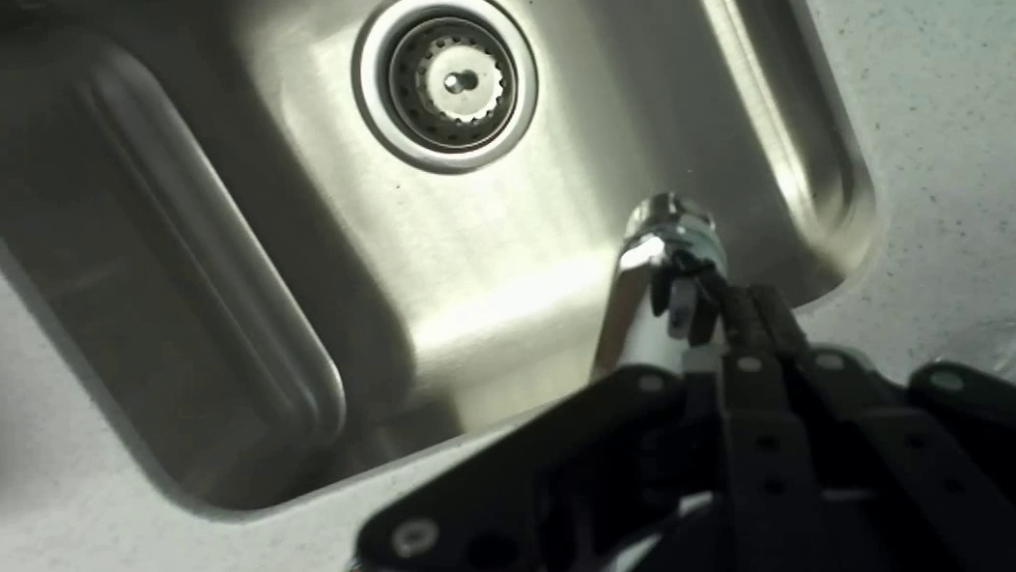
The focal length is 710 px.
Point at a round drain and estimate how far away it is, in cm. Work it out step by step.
Position in the image: (444, 70)
Edges: (367, 118), (525, 39)
Apparent size = √((525 - 367)² + (118 - 39)²) = 177 px
Real size ≈ 11.7 cm
Depth = focal length × real size / apparent size = 710 × 11.7 / 177 = 46.9 cm
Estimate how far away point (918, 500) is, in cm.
8.6
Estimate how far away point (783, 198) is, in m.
0.435
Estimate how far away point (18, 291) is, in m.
0.337
